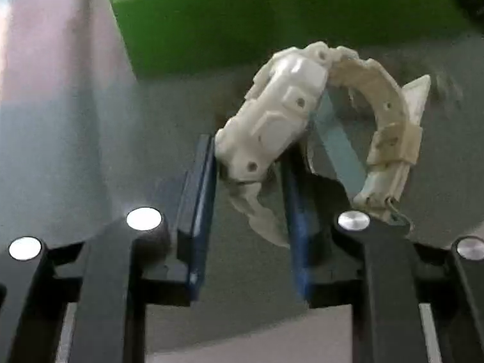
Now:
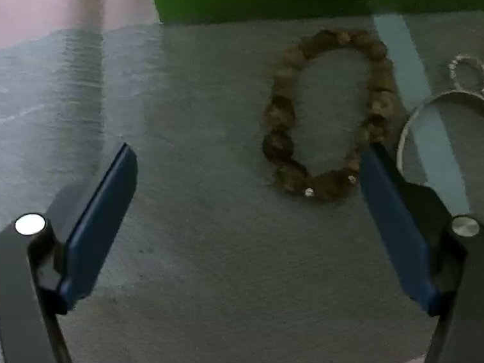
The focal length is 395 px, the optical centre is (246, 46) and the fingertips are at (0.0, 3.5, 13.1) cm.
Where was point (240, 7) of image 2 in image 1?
[199, 64]
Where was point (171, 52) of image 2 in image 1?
[147, 98]
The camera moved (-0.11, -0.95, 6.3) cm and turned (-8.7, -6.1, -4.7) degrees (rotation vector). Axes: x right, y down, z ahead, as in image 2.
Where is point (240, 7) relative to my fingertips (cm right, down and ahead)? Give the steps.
In image 1: (199, 64)
Lens distortion: small
Corrected for the turn = (199, 64) rotated by (8.7, 6.1, 4.7) degrees = (242, 2)
Shift in y = 2 − 7 = -5 px, too small to triangulate
Depth ≈ 16.1 cm
Right of the camera = (x − centre x) × depth ÷ focal length = (240 − 246) × 16.1 ÷ 395 = -0.2 cm
Down from the camera = (y − centre y) × depth ÷ focal length = (7 − 46) × 16.1 ÷ 395 = -1.6 cm
From the fingertips = (right, down, depth) − fingertips = (-0.2, -1.6, 16.1) − (0.0, 3.5, 13.1) = (-0.2, -5.1, 3.0) cm
Would closing now pinch that exact spot? no
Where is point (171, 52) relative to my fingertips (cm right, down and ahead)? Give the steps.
In image 1: (147, 98)
Lens distortion: too large to triangulate
Depth ≈ 16.2 cm
Right of the camera = (x − centre x) × depth ÷ focal length = (171 − 246) × 16.2 ÷ 395 = -3.1 cm
Down from the camera = (y − centre y) × depth ÷ focal length = (52 − 46) × 16.2 ÷ 395 = 0.2 cm
From the fingertips = (right, down, depth) − fingertips = (-3.1, 0.2, 16.2) − (0.0, 3.5, 13.1) = (-3.1, -3.3, 3.1) cm
Would closing now pinch that exact spot? no
